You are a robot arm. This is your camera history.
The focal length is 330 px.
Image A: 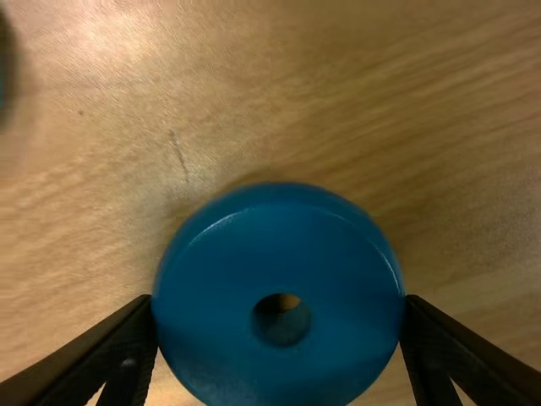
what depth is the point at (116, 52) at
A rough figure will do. 9 centimetres.
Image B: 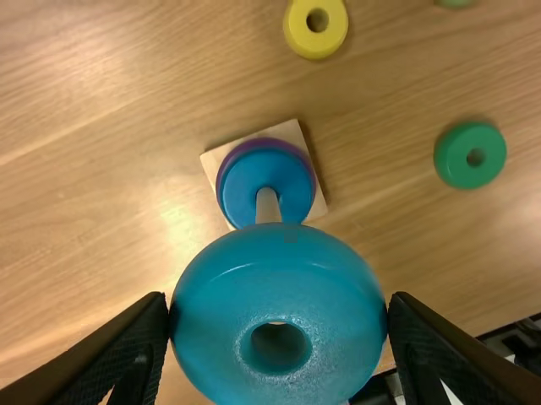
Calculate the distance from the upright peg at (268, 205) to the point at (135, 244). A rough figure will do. 17 centimetres.
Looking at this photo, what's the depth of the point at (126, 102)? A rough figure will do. 27 centimetres.
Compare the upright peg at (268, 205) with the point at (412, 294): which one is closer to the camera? The upright peg at (268, 205).
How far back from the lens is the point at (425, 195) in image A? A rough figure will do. 10 centimetres.
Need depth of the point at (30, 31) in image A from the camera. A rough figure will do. 9 centimetres.
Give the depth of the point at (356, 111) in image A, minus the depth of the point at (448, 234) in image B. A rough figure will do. -22 centimetres.
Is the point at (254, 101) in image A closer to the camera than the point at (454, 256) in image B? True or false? True.
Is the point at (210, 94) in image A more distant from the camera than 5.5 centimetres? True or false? True.
